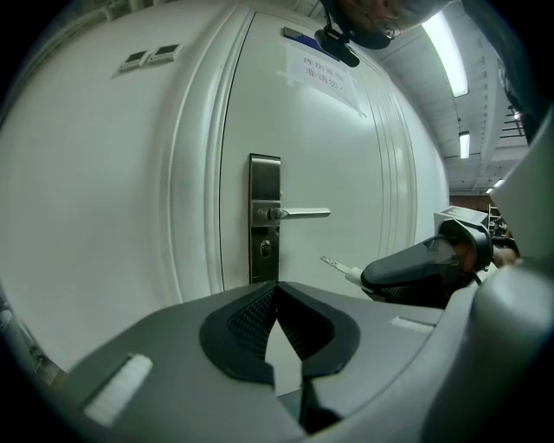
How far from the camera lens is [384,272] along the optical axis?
11.2 centimetres

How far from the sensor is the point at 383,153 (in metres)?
0.45

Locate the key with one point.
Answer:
(333,263)

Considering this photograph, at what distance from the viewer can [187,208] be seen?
0.23 meters

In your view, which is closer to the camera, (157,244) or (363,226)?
(157,244)

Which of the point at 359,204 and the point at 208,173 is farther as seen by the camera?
the point at 359,204

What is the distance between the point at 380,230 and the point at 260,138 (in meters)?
0.55

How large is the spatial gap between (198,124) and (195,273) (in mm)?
321

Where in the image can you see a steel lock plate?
(265, 216)

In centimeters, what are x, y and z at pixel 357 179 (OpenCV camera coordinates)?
(26.9, -13.5, 39.1)

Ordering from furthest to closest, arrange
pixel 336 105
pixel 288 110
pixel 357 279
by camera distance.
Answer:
pixel 336 105 > pixel 288 110 > pixel 357 279

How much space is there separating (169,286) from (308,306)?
32.0 centimetres

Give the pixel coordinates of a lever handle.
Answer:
[298, 213]

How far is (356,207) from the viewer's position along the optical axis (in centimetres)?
39.6

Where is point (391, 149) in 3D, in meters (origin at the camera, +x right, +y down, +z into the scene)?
(0.557, -0.343, 0.469)

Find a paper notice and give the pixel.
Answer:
[322, 69]

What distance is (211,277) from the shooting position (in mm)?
255

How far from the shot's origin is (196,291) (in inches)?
9.45

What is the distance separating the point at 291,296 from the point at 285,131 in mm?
357

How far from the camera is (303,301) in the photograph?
74 millimetres

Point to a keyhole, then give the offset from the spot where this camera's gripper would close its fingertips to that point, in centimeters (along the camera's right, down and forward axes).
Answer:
(265,250), offset (-3.6, 1.8, 18.7)

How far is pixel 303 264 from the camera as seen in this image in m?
0.34
